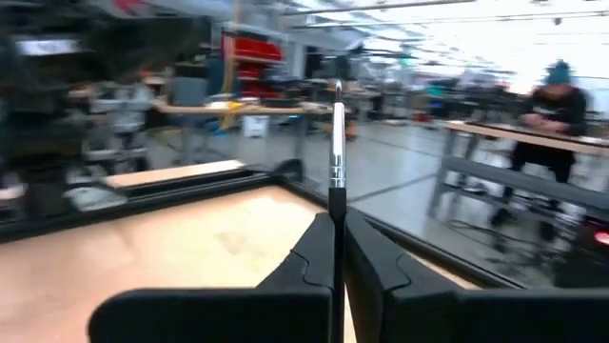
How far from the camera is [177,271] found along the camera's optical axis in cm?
34.5

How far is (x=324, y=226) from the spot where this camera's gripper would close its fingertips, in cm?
1.9

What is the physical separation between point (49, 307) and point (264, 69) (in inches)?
198.65

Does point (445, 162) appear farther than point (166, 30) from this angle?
Yes

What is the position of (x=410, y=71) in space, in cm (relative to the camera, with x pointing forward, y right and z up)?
(536.8, 183.6, 176.0)

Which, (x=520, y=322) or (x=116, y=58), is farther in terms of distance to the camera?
(x=116, y=58)

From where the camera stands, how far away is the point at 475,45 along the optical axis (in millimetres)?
4847

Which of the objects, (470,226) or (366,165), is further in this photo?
(366,165)

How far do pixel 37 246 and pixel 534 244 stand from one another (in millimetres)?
2887

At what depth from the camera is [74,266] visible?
13.12 inches

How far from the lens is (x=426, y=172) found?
391.7 centimetres

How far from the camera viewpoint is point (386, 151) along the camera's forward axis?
4.756 metres

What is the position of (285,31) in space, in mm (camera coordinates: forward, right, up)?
(5276, -338, 2416)

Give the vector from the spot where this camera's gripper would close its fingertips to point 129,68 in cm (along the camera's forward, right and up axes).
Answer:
(15.6, -16.3, 10.9)

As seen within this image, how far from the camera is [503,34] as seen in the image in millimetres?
4577

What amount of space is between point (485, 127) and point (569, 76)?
654 mm

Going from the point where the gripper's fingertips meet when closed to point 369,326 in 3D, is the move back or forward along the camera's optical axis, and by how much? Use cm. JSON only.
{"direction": "back", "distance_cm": 3.9}

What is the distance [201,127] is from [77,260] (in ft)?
7.586

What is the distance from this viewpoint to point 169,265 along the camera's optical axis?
355mm

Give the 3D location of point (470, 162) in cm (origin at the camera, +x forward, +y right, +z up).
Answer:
(245.6, 132.2, 8.2)

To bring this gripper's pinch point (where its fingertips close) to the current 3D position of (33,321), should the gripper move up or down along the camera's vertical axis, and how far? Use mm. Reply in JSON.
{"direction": "down", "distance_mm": 109}

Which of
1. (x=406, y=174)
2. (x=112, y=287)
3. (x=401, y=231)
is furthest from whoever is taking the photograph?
(x=406, y=174)

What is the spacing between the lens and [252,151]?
376.8 cm

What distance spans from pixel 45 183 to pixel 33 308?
168mm

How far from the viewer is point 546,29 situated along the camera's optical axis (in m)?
4.264

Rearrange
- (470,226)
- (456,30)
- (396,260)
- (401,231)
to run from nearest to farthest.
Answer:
(396,260) < (401,231) < (470,226) < (456,30)

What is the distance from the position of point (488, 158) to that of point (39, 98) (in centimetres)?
321.5
